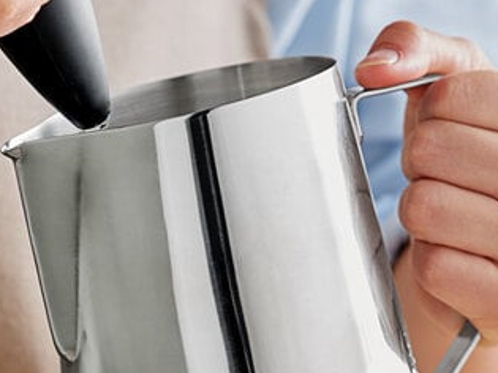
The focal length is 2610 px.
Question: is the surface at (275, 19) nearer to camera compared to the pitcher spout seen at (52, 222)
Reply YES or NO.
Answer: NO

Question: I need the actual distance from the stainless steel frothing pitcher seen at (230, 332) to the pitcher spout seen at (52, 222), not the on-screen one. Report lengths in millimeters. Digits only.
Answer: 57

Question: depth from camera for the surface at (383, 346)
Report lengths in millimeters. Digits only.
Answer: 725

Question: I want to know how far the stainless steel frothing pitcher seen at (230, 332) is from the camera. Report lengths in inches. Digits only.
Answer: 27.4

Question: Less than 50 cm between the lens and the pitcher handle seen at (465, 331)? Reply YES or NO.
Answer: NO

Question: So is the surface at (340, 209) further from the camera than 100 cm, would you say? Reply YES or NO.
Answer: NO

